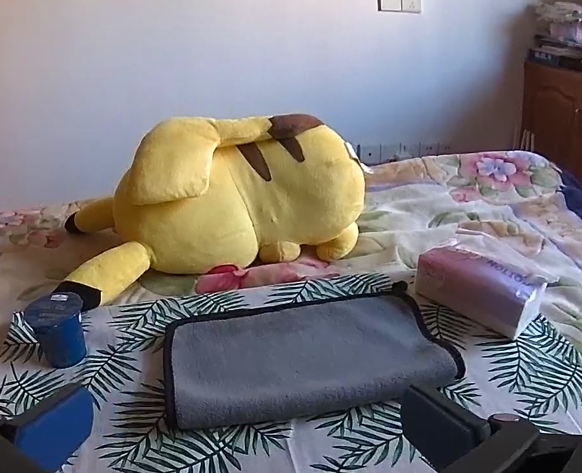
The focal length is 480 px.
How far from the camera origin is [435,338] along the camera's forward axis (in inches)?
19.02

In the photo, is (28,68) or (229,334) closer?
(229,334)

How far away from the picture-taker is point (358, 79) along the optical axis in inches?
64.45

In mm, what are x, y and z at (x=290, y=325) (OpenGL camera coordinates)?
(0, -98, -524)

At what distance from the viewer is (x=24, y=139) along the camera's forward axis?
1.487 m

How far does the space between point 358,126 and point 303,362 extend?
54.25 inches

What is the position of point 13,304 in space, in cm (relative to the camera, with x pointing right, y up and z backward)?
(-38.7, -9.0, -58.9)

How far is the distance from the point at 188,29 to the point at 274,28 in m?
0.282

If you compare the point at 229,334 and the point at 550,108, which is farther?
the point at 550,108

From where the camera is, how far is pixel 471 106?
68.87 inches

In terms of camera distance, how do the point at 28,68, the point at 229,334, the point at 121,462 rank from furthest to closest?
1. the point at 28,68
2. the point at 229,334
3. the point at 121,462

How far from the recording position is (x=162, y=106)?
155.4cm

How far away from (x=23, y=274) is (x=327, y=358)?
49.3 centimetres

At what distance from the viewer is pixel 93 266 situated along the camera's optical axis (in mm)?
584

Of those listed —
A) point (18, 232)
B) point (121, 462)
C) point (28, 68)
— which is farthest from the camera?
point (28, 68)

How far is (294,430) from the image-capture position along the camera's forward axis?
15.62 inches

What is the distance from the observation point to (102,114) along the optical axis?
4.980ft

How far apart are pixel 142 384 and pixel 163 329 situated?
0.094 meters

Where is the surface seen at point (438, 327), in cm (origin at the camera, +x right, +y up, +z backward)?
(17.2, -10.2, -53.0)

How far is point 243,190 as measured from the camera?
26.59 inches

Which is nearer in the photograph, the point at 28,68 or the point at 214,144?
the point at 214,144

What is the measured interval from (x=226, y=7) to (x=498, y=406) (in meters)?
1.443

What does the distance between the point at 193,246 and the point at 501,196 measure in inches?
25.33
